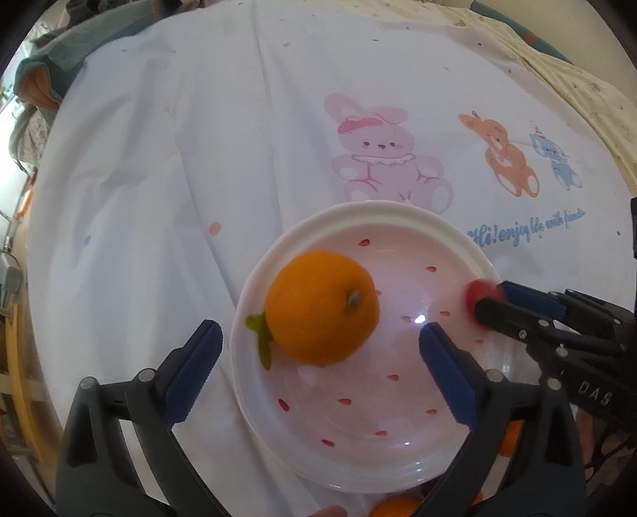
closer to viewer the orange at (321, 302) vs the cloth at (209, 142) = The orange
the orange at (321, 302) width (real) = 5.7cm
